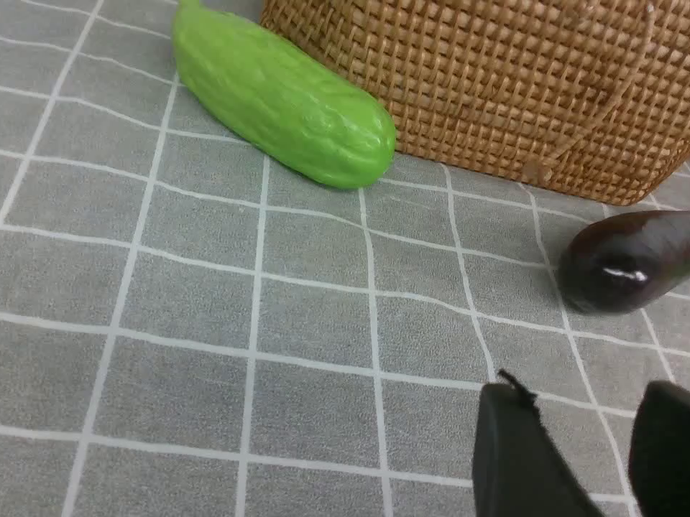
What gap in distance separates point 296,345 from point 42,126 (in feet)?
0.524

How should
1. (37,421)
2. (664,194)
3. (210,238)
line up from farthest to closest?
1. (664,194)
2. (210,238)
3. (37,421)

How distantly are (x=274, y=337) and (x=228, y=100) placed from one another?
127 mm

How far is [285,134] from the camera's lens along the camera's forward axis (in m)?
0.306

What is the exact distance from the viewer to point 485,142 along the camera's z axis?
1.090 feet

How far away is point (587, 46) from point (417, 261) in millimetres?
123

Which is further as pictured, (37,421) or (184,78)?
(184,78)

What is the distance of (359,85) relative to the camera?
12.21 inches

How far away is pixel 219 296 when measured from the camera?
0.264m

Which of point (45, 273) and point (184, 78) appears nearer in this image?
point (45, 273)

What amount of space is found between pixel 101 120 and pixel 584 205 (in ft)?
0.863

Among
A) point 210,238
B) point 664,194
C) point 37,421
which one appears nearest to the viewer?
point 37,421

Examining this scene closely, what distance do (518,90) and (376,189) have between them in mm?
85

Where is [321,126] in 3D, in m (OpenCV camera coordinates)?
(-0.011, -0.062, 0.302)

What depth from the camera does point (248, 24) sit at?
327 millimetres

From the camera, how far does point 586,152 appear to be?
336 mm

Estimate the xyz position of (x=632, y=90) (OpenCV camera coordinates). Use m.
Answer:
(0.134, -0.079, 0.309)

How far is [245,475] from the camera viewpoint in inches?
8.41

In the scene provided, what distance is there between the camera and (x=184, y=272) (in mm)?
267

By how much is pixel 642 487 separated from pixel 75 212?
233 mm

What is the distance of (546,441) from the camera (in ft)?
0.305

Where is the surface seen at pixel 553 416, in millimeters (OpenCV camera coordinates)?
(88, 67, 275)
